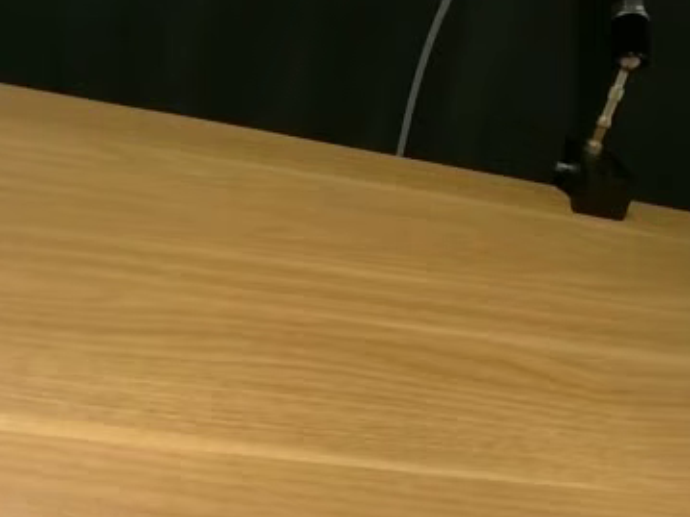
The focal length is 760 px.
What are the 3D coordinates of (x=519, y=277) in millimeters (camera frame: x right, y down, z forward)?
(114, 13, 487)

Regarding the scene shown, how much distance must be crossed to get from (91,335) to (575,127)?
1.666 feet

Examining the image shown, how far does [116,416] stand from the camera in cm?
31.0

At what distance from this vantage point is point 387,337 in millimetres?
398

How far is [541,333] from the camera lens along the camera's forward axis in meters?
0.433

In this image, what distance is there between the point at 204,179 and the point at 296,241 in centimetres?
8.9

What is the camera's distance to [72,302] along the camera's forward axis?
36.9 centimetres

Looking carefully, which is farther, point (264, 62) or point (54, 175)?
point (264, 62)

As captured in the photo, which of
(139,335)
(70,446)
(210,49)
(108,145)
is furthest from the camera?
(210,49)

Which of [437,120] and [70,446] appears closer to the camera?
[70,446]

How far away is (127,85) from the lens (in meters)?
0.676

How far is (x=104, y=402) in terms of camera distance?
315 millimetres

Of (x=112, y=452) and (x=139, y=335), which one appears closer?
(x=112, y=452)

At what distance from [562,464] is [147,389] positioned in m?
0.191

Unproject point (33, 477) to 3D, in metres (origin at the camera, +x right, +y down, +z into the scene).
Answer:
(-0.115, 0.081, 0.274)

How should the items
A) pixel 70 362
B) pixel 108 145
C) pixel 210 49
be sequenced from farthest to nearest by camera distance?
1. pixel 210 49
2. pixel 108 145
3. pixel 70 362

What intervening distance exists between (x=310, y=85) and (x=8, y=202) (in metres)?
0.316

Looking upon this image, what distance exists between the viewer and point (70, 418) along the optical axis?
0.304m

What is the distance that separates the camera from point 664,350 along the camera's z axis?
17.49 inches

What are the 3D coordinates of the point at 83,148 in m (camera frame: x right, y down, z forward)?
(-0.173, -0.072, 0.513)

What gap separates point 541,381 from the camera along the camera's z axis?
1.283 ft

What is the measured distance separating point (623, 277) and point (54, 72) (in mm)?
500

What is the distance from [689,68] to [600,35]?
9.6 cm
